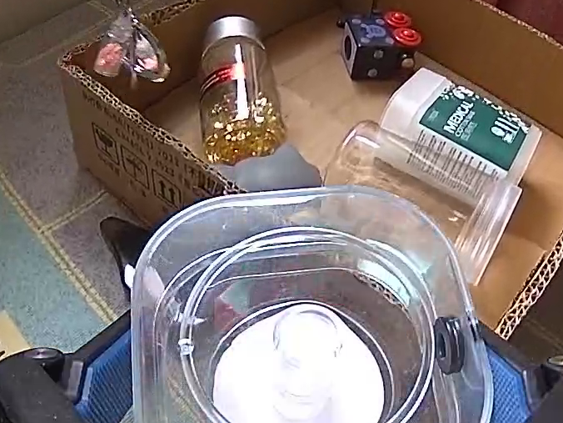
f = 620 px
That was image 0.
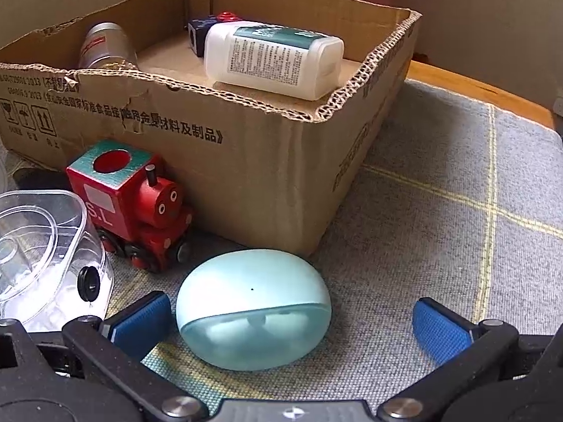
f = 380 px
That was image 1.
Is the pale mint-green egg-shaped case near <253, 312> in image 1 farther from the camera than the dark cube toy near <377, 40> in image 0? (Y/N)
N

